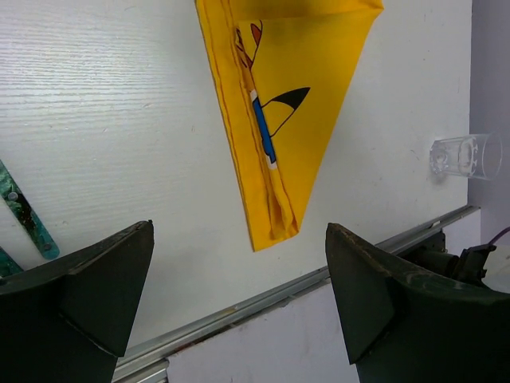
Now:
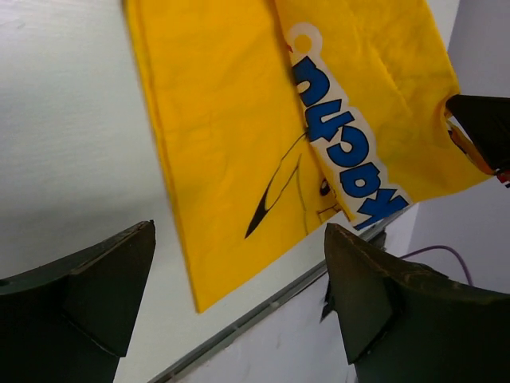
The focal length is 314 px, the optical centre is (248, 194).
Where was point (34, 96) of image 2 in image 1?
[144, 50]
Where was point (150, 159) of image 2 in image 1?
[212, 106]
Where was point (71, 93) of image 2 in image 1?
[164, 51]
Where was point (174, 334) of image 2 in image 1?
[233, 272]
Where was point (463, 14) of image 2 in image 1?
[478, 28]
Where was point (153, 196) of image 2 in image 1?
[215, 135]
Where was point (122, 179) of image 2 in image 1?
[193, 116]
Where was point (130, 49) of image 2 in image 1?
[199, 28]
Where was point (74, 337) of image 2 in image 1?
on the gripper
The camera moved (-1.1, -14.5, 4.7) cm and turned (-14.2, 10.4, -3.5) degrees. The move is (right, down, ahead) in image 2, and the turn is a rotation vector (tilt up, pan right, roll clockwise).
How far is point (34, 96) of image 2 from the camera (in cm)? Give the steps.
Same point in image 1: (144, 50)
Lens distortion: small
Without the rotation = (144, 50) rotated by (14.2, -10.4, 3.5) degrees = (64, -89)
Disparity in y = -89 - 96 = -185 px
Pixels from centre = -89 - 194 = -283 px
Depth = (focal length × move down - pixels from centre × move ahead) / disparity = (314 × (-14.5) - (-283) × 4.7) / (-185) = (-4553 - (-1330.1)) / (-185) = -3222.9 / (-185) = 17.4 cm
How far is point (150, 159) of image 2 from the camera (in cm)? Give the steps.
Same point in image 1: (212, 106)
Lens distortion: small
Without the rotation = (212, 106) rotated by (14.2, -10.4, 3.5) degrees = (153, 3)
Disparity in y = 3 - 159 = -156 px
Pixels from centre = 3 - 194 = -191 px
Depth = (focal length × move down - pixels from centre × move ahead) / disparity = (314 × (-14.5) - (-191) × 4.7) / (-156) = (-4553 - (-897.7)) / (-156) = -3655.3 / (-156) = 23.4 cm
